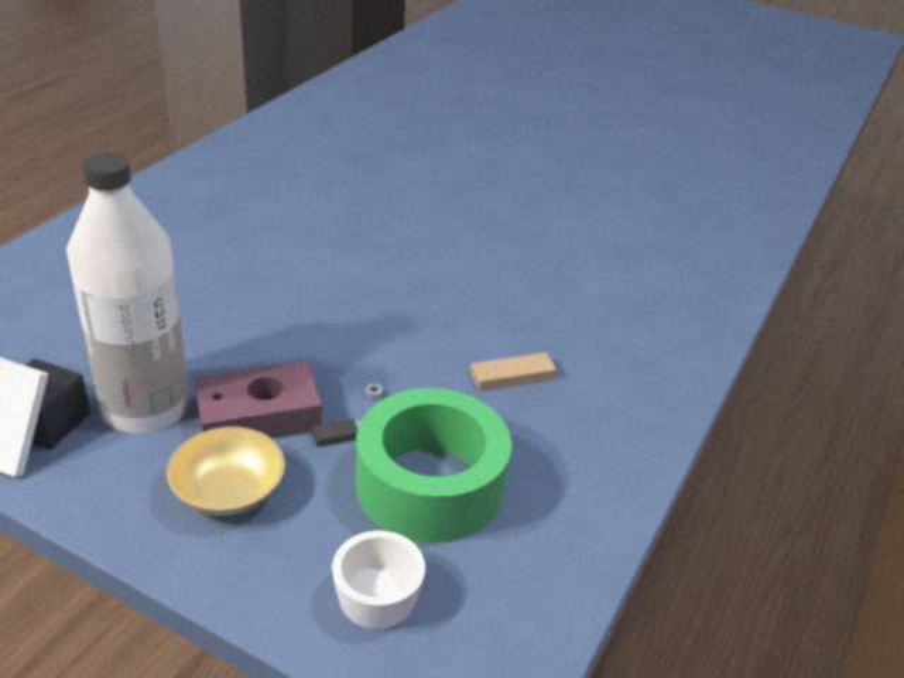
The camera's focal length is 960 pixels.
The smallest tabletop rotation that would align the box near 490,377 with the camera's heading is 69°.
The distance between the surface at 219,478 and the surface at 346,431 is 10.3 centimetres.
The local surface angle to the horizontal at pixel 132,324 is 90°.
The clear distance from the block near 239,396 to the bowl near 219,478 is 0.5 centimetres.
